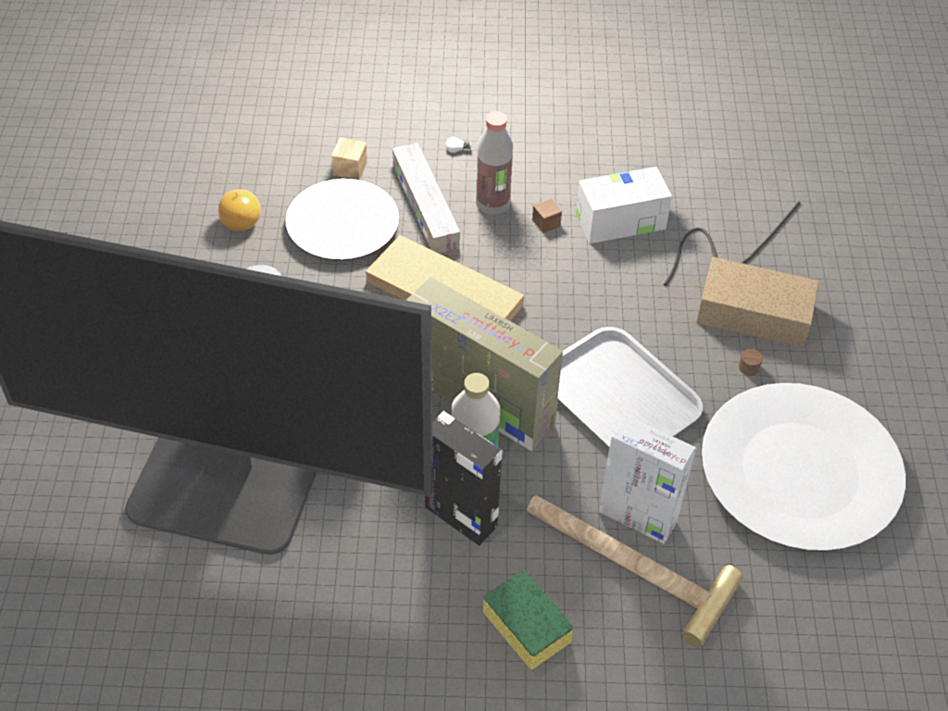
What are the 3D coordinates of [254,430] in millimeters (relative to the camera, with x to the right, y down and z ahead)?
(-266, 91, 1610)

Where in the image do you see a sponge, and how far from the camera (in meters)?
(528, 619), 1.578 meters

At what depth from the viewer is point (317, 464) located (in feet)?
5.36

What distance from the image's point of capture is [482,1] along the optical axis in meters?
2.41

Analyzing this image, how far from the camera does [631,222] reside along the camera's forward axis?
201.5cm

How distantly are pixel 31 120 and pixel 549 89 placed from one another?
85.8 centimetres

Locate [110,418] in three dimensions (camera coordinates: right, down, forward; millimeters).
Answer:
(-456, 80, 1668)

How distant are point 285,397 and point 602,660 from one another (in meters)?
0.49

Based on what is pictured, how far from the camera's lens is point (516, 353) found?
1.68 meters

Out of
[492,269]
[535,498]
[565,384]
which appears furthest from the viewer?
[492,269]

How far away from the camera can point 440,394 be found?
183.3cm

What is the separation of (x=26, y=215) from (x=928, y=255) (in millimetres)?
1380

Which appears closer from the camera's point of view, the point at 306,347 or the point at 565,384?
the point at 306,347

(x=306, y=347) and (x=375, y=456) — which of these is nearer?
(x=306, y=347)

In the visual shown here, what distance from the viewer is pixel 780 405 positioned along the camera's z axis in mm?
1823

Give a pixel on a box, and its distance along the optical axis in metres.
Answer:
(623, 205), 1.980 metres

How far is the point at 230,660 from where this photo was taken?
1.58 meters

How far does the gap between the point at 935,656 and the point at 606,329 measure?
61.9cm

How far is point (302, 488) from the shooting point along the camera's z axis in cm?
172.4
